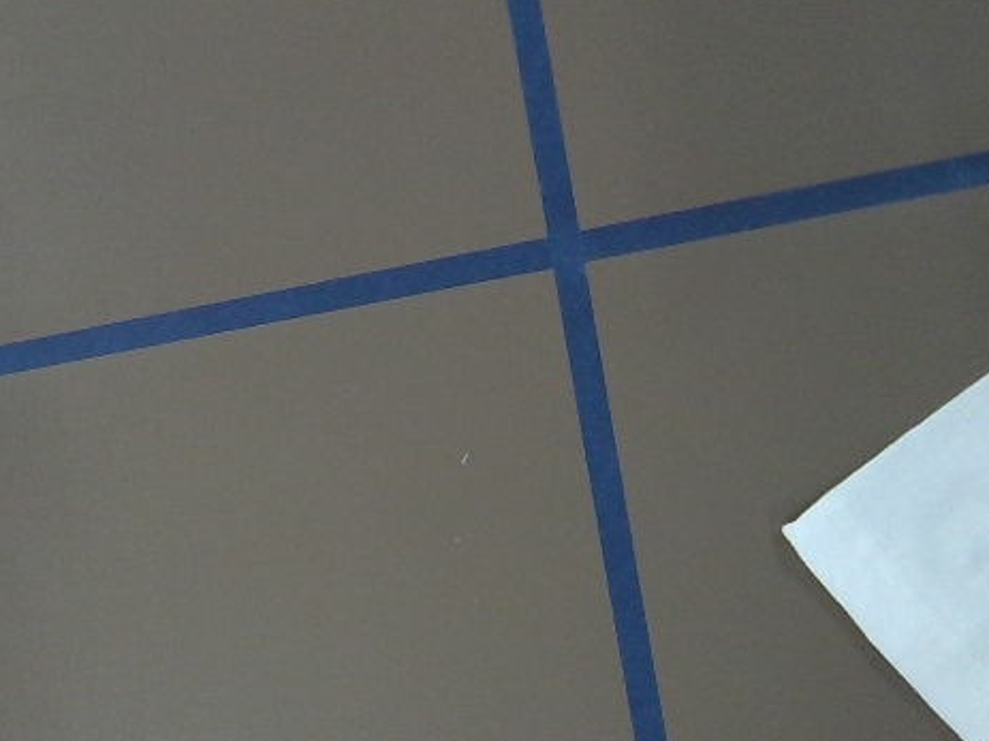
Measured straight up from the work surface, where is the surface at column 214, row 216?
0.000 m.
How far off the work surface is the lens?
0.314 m.
